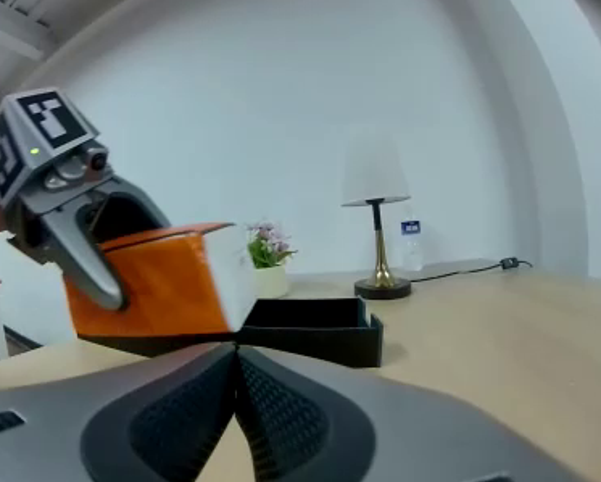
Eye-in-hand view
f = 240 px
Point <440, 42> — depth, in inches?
The camera is 31.6 in from point <440, 42>.
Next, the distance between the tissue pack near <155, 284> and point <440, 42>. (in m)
It comes to 1.280 m.
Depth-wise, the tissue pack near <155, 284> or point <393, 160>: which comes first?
I'd say the tissue pack near <155, 284>.
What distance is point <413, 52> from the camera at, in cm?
It's roughly 82.2 cm from the lens.
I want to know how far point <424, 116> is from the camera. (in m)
Looks like 0.840 m.
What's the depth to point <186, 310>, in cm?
I'd say 14.7 cm.
